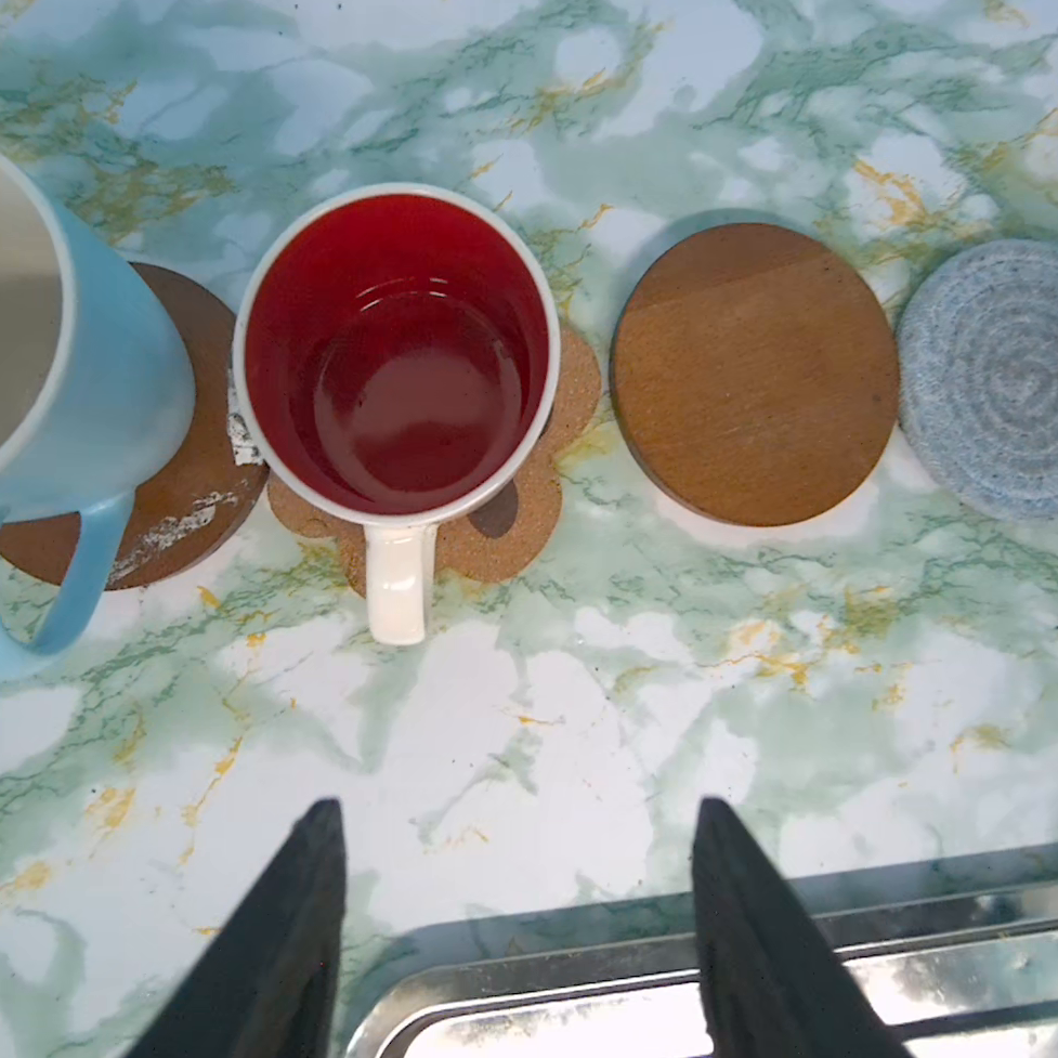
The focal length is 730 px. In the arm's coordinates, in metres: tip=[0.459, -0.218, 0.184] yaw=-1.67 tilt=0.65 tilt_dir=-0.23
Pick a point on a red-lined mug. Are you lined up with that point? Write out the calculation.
Red-lined mug: pixel (394, 342)
Spot straight below the gripper: (460, 664)
Offset right in the picture ≈ -0.025 m
Offset up in the picture ≈ 0.110 m
Picture right, in the arm's axes = (cos(yaw), sin(yaw)) = (cos(-1.67), sin(-1.67)) = (-0.099, -0.995)
Picture up, in the arm's axes = (-sin(yaw), cos(yaw)) = (0.995, -0.099)
Move = offset right × picture right + offset up × picture up = -0.025 × (-0.099, -0.995) + 0.110 × (0.995, -0.099) = (0.112, 0.014) m
Target = tip + move = (0.459, -0.218) + (0.112, 0.014) = (0.571, -0.204) m
Length of the move = √(0.112² + 0.014²) = 0.113 m
Lined up (within 0.02 m)? 0.113 ≥ 0.02, so no
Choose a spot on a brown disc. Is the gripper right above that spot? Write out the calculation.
Brown disc: pixel (755, 342)
Spot straight below the gripper: (460, 664)
Offset right in the picture ≈ 0.111 m
Offset up in the picture ≈ 0.112 m
Picture right, in the arm's axes = (cos(yaw), sin(yaw)) = (cos(-1.67), sin(-1.67)) = (-0.099, -0.995)
Picture up, in the arm's axes = (-sin(yaw), cos(yaw)) = (0.995, -0.099)
Move = offset right × picture right + offset up × picture up = 0.111 × (-0.099, -0.995) + 0.112 × (0.995, -0.099) = (0.100, -0.122) m
Target = tip + move = (0.459, -0.218) + (0.100, -0.122) = (0.559, -0.340) m
Length of the move = √(0.100² + (-0.122)²) = 0.158 m
Lined up (within 0.02 m)? 0.158 ≥ 0.02, so no
